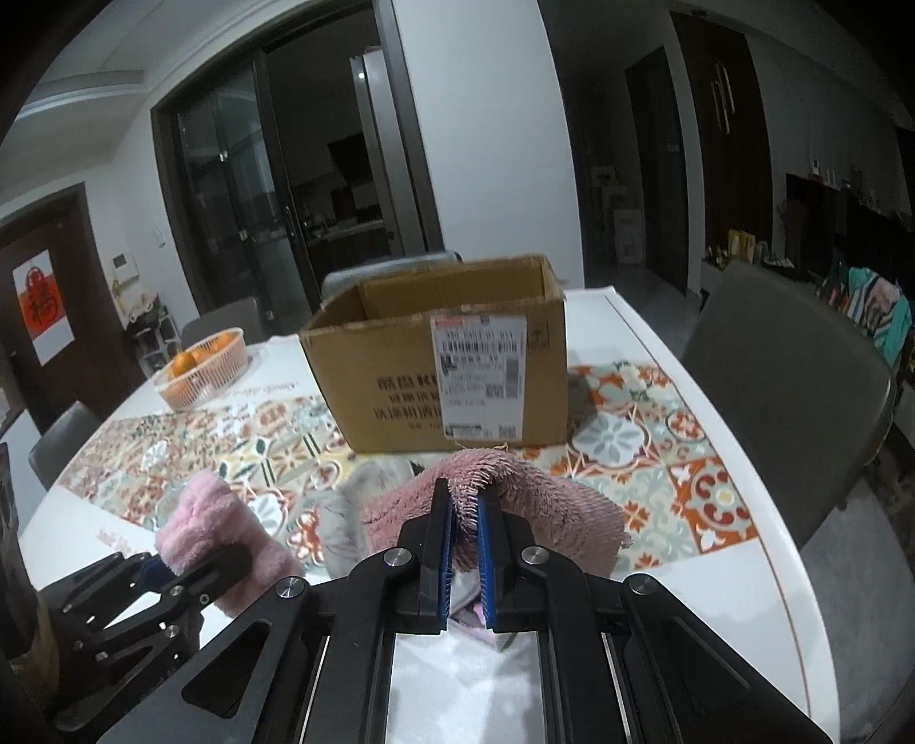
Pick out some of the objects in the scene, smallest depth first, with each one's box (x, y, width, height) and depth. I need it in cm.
1. cardboard box: [300, 256, 267, 196]; 28.5 cm
2. patterned table runner: [58, 362, 699, 214]; 32.2 cm
3. orange fruit: [166, 379, 30, 28]; 56.2 cm
4. pink plastic basket: [152, 328, 96, 83]; 61.1 cm
5. orange fruit: [170, 351, 27, 27]; 61.2 cm
6. orange fruit: [211, 331, 25, 22]; 67.7 cm
7. grey chair: [321, 251, 140, 50]; 79.4 cm
8. grey chair: [181, 297, 87, 52]; 84.6 cm
9. cardboard box: [613, 209, 30, 56]; 291.8 cm

